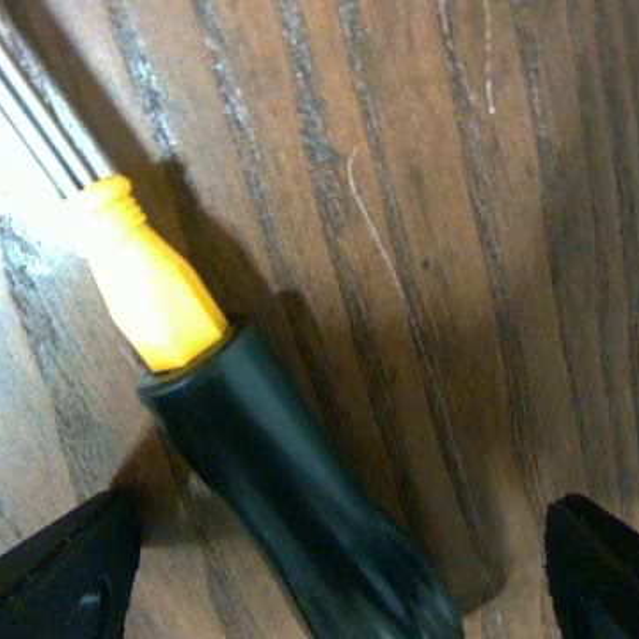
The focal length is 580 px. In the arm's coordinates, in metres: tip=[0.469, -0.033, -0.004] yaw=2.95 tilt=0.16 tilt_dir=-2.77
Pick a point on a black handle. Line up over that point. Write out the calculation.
Black handle: pixel (242, 426)
Spot straight below the gripper: (337, 524)
Offset right in the image: about -0.013 m
Offset up in the image: about 0.027 m
Image right, in the arm's axes = (cos(yaw), sin(yaw)) = (cos(2.95), sin(2.95)) = (-0.982, 0.190)
Image up, in the arm's axes = (-sin(yaw), cos(yaw)) = (-0.190, -0.982)
Move = offset right * image right + offset up * image up = -0.013 * (-0.982, 0.190) + 0.027 * (-0.190, -0.982) = (0.008, -0.029) m
New position = tip + move = (0.469, -0.033) + (0.008, -0.029) = (0.477, -0.062) m
Length of the move = sqrt(0.008^2 + (-0.029)^2) = 0.030 m
Lined up to begin with (within 0.02 m)? 0.030 >= 0.02, so no
